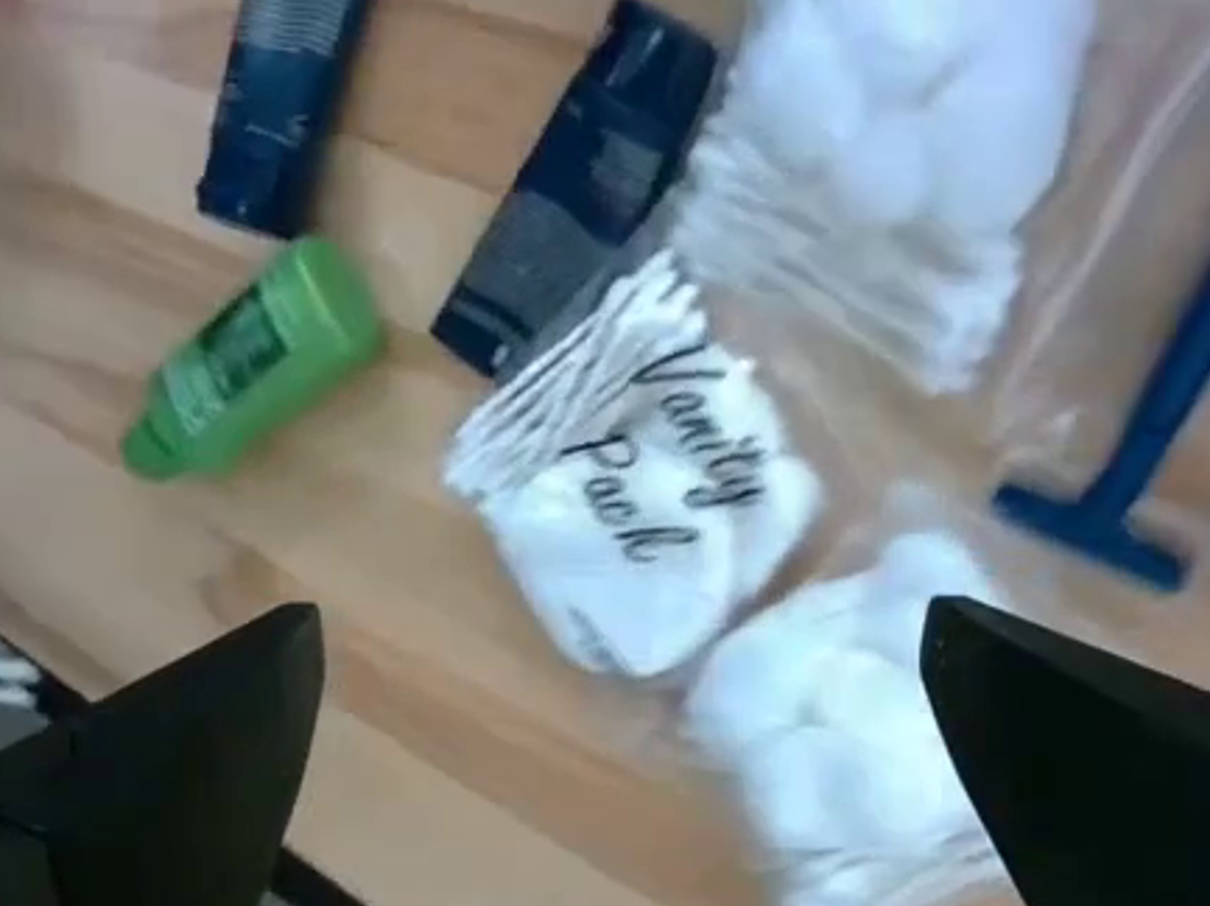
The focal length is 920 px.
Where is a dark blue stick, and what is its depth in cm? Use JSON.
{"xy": [1080, 524], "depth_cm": 18.9}
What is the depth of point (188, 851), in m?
0.076
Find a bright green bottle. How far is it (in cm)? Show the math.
Pixel: (292, 336)
Edges: (204, 328), (289, 417)
Apparent size = sqrt((289 - 204)^2 + (417 - 328)^2) = 123 px
Actual size: about 3.6 cm
Depth = focal length * actual size / apparent size = 920 * 3.6 / 123 = 26.9 cm
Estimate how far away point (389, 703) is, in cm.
28.9
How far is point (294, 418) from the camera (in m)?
0.291
